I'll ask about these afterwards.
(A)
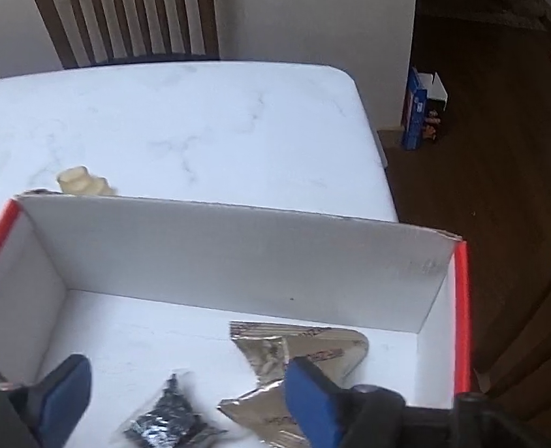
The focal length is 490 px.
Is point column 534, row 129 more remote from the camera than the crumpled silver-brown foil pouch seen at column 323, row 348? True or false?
true
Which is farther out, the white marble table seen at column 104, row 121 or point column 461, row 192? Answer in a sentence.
Looking at the white marble table seen at column 104, row 121 and point column 461, row 192, the one further back is point column 461, row 192.
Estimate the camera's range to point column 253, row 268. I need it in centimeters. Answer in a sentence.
The distance between the lens and point column 253, row 268 is 30.7 centimeters.
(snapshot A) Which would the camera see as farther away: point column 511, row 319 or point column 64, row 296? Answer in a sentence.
Of point column 511, row 319 and point column 64, row 296, the one with the larger depth is point column 511, row 319.
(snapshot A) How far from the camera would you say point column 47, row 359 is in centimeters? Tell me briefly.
The scene depth at point column 47, row 359 is 32.2 centimeters.
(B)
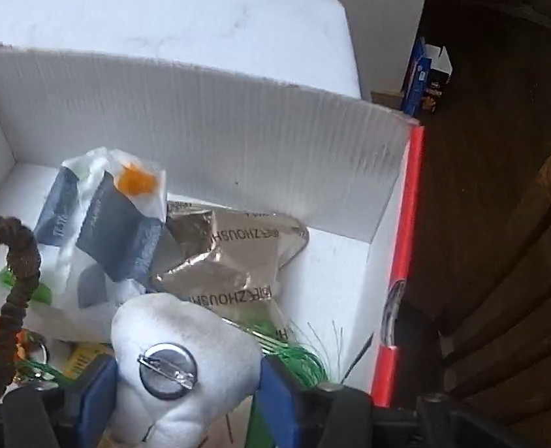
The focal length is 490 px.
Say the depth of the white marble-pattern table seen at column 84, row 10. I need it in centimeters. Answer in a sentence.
The white marble-pattern table seen at column 84, row 10 lies at roughly 48.0 centimeters from the camera.
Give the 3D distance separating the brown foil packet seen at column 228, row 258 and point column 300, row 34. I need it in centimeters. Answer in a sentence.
Taking depth into account, the brown foil packet seen at column 228, row 258 and point column 300, row 34 are 30.0 centimeters apart.
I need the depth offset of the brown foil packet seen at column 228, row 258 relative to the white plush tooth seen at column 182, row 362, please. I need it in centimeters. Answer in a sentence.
Compared with the white plush tooth seen at column 182, row 362, the brown foil packet seen at column 228, row 258 is farther from the lens by 12.6 centimeters.
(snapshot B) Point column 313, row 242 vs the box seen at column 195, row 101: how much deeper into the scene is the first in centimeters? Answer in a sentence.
With the box seen at column 195, row 101 set to zero depth, point column 313, row 242 sits at 5.3 centimeters.
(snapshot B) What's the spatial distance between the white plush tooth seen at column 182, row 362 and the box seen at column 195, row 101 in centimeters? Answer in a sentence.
In the real scene, the white plush tooth seen at column 182, row 362 and the box seen at column 195, row 101 are separated by 17.4 centimeters, point to point.
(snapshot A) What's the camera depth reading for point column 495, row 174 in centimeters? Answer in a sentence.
The distance between the lens and point column 495, row 174 is 150.4 centimeters.
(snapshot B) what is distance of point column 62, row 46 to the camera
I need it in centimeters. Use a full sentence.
The distance from the camera to point column 62, row 46 comes out to 43.8 centimeters.
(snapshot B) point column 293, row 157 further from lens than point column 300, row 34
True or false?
false
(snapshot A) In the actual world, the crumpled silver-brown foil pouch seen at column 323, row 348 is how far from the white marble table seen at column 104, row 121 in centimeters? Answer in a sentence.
distance from the crumpled silver-brown foil pouch seen at column 323, row 348 to the white marble table seen at column 104, row 121 is roughly 36.0 centimeters
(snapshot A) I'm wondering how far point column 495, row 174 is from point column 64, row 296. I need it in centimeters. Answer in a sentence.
The vector from point column 64, row 296 to point column 495, row 174 has a length of 148.0 centimeters.
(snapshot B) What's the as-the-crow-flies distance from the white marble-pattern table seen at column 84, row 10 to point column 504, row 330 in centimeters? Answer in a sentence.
The 3D distance between the white marble-pattern table seen at column 84, row 10 and point column 504, row 330 comes to 59.7 centimeters.
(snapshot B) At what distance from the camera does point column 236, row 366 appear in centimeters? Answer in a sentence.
Looking through the camera, point column 236, row 366 is about 13.5 centimeters away.
